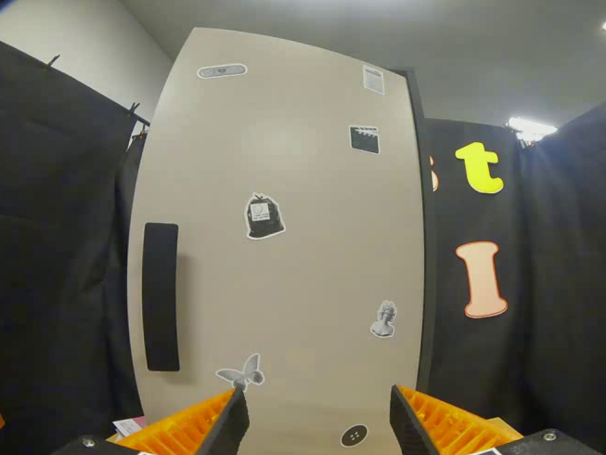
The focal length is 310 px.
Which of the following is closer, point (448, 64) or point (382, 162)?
point (382, 162)

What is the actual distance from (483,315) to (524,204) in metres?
0.505

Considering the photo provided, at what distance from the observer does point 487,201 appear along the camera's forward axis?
910mm

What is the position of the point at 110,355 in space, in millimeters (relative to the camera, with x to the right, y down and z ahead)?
(-628, 438, 721)

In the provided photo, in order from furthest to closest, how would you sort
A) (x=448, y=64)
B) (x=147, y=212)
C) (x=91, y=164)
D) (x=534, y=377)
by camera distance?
(x=448, y=64) → (x=91, y=164) → (x=534, y=377) → (x=147, y=212)

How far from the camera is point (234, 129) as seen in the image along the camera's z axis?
10.89 inches

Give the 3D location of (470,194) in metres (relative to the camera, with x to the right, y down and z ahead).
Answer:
(0.589, -0.148, 0.931)

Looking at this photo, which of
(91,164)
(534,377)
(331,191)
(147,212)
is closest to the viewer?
(147,212)

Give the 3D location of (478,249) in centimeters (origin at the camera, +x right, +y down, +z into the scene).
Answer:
(57.4, 6.8, 84.9)

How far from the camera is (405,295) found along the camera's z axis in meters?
0.319

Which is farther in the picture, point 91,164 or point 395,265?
point 91,164

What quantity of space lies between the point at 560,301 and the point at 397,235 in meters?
0.779

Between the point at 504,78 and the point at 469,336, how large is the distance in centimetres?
201.0

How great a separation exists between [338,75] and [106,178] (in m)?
1.079

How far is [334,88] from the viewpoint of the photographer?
334mm

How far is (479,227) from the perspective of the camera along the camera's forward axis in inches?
34.54

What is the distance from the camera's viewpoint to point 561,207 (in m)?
0.717

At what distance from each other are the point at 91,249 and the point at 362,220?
99.5 centimetres

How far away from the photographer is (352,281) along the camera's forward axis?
296 millimetres

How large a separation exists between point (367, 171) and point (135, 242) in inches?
10.01

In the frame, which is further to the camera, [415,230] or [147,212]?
[415,230]

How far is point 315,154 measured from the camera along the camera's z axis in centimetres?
30.7

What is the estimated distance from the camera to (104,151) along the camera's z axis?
1.005 meters
